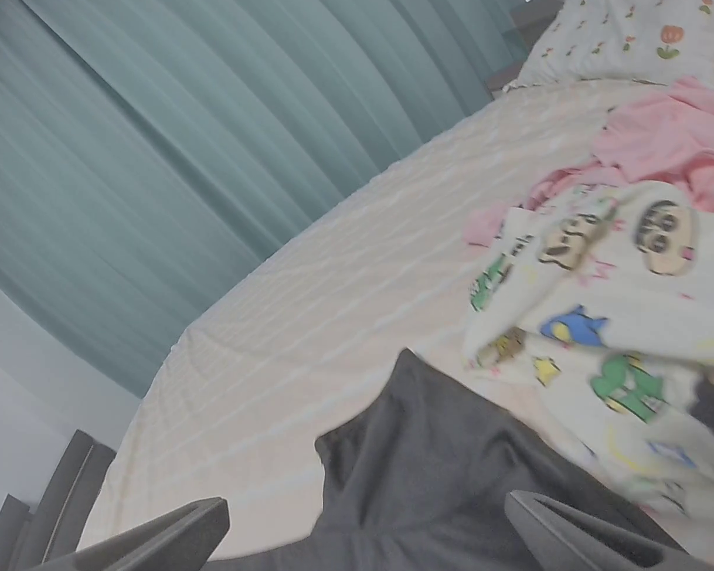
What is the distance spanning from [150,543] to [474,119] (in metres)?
1.03

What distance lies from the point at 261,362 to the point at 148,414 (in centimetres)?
62.7

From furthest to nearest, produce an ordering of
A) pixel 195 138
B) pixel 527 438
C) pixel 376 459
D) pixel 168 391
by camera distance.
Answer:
pixel 195 138 > pixel 168 391 > pixel 376 459 > pixel 527 438

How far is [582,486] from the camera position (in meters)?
0.11

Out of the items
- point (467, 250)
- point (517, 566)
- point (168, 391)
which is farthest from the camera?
point (168, 391)

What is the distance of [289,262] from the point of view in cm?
87.8

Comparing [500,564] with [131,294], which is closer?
[500,564]

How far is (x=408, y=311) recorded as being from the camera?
34.6 centimetres

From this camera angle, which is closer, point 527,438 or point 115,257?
point 527,438

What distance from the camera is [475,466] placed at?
0.16 meters

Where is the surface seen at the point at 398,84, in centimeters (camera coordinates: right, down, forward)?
(16.8, -83.5, 117.4)

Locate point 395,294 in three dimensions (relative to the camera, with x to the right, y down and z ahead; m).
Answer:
(0.050, 0.010, 0.390)

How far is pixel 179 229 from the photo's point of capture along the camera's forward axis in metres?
1.42

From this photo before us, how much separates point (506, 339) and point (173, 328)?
6.557 feet

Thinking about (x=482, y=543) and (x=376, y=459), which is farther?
(x=376, y=459)

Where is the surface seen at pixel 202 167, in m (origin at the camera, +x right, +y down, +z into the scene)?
(-0.689, -0.556, 1.287)

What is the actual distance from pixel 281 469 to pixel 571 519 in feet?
0.95

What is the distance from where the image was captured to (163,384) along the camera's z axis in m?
0.90

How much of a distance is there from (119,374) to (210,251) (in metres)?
1.42

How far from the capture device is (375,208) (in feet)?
2.39

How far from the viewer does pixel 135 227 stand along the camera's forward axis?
1.40 m

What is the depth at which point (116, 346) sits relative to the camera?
1.78m

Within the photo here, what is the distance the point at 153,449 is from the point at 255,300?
46.3 cm
